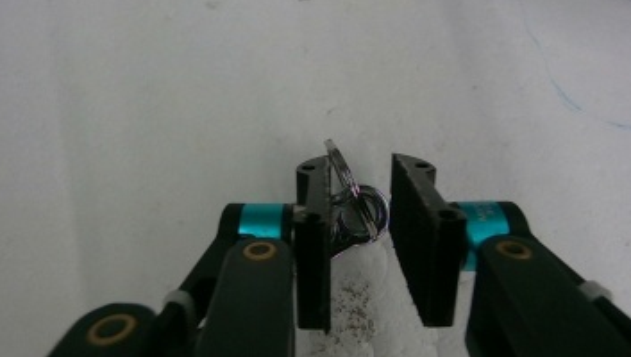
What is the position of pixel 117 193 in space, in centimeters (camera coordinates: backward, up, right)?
(-12.4, -0.5, -6.3)

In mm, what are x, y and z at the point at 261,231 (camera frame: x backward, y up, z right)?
(-77, -10, -10)

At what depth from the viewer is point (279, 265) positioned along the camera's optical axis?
2.50 inches

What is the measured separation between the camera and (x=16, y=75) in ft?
0.427

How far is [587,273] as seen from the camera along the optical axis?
4.83 inches

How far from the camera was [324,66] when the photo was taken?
0.133 metres

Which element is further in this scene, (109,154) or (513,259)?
(109,154)

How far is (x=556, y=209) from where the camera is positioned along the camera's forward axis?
0.126m

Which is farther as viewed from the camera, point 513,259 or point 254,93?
point 254,93

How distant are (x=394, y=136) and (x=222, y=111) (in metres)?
0.058

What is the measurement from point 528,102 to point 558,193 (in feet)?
0.107

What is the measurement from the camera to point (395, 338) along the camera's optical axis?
118 millimetres

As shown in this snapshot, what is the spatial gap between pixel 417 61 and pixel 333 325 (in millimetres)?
92

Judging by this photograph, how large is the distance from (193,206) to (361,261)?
5.6 cm

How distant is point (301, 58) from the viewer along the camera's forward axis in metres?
0.133

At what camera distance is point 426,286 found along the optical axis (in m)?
0.076

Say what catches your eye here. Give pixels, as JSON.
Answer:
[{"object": "metal key ring", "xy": [354, 209]}]

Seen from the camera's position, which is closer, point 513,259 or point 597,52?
point 513,259
